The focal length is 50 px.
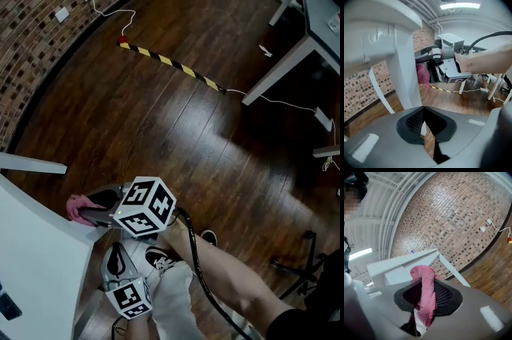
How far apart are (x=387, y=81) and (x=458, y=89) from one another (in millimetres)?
1625

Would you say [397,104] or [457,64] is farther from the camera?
[397,104]

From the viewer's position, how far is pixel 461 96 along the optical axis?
0.895 meters

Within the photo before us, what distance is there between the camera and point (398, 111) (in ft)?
2.110

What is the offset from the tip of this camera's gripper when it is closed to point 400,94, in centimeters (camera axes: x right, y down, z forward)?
(-7.1, -2.2, 0.8)

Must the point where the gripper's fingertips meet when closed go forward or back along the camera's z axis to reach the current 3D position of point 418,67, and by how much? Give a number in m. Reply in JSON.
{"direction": "forward", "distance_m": 0.028}

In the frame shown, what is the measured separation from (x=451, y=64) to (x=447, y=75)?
0.102ft

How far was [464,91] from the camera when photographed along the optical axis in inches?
40.10

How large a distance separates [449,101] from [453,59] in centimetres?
85.0

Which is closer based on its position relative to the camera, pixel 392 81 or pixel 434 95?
pixel 392 81

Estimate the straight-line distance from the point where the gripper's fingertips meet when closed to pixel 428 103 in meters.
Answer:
0.757

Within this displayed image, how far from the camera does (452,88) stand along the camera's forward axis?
45.13 inches

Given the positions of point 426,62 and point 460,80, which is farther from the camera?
point 426,62

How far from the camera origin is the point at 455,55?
114mm

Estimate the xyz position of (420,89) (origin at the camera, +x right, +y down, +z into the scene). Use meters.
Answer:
(-0.169, 0.131, 1.180)

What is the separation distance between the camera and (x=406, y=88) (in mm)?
103

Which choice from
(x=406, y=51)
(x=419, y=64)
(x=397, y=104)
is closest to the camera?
(x=406, y=51)

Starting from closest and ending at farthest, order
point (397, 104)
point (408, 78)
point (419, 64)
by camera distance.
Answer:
point (408, 78)
point (419, 64)
point (397, 104)

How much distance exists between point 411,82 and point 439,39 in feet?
0.457

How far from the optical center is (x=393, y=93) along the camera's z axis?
102.0 cm

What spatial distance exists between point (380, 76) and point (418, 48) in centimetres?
144.2

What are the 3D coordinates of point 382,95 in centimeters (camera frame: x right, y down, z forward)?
(-49.7, 13.6, 41.9)

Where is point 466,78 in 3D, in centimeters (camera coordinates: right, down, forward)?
(9.4, -1.3, 10.7)

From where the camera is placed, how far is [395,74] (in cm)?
9.2

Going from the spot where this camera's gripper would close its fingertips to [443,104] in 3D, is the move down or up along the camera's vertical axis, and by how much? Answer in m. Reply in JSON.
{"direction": "down", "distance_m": 0.287}

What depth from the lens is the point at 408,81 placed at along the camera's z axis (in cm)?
10.6

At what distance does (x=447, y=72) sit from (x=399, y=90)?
0.404ft
